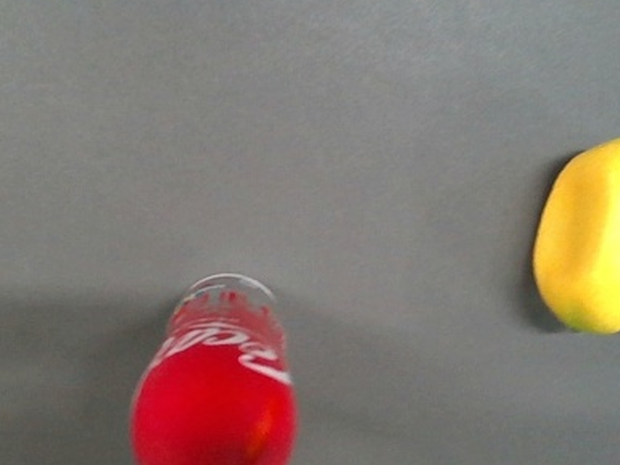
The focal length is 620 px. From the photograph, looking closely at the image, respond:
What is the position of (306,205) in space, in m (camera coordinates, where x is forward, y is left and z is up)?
(0.291, 0.002, 0.012)

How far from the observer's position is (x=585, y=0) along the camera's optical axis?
29.5 centimetres

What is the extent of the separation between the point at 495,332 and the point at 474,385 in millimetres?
29

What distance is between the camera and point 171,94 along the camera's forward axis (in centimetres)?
27.7

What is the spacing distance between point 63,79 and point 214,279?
0.366 feet

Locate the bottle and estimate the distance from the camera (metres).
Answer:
(213,432), 0.144 metres

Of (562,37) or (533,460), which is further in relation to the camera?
(533,460)

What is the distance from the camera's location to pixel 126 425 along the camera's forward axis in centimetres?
29.4

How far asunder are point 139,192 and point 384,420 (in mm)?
164

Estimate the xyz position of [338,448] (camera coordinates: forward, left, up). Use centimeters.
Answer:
(30.9, -1.5, -10.9)

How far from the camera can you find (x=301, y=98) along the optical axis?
285 mm

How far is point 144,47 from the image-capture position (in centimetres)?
27.3

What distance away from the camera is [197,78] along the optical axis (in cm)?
27.8

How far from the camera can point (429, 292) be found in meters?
0.304

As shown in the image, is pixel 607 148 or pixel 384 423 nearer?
pixel 607 148

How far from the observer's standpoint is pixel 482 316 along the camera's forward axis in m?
0.309

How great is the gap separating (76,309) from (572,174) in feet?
0.761

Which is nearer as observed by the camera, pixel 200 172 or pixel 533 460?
pixel 200 172
